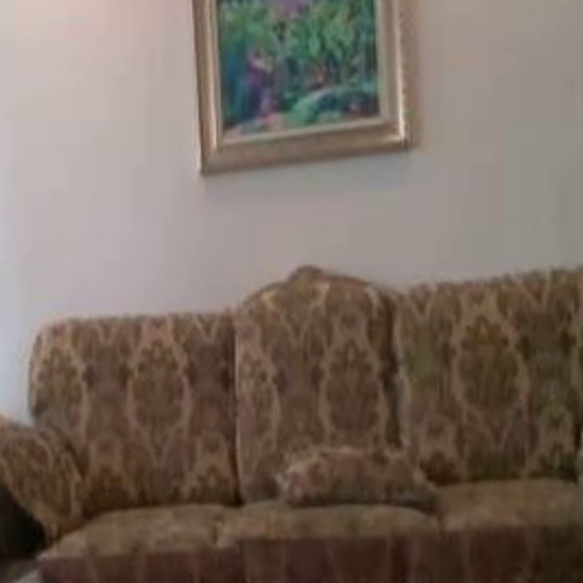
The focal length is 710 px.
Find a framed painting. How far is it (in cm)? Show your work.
Pixel: (300, 14)
Opposite edges: (197, 50), (402, 39)
Size in pixels = sqrt((402 - 197)^2 + (50 - 39)^2) = 205 px
Real size ≈ 77.6 cm
Depth = focal length * real size / size in pixels = 710 * 77.6 / 205 = 268.8 cm
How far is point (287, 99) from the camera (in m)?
2.727
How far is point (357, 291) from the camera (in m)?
2.445
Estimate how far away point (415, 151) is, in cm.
266.0
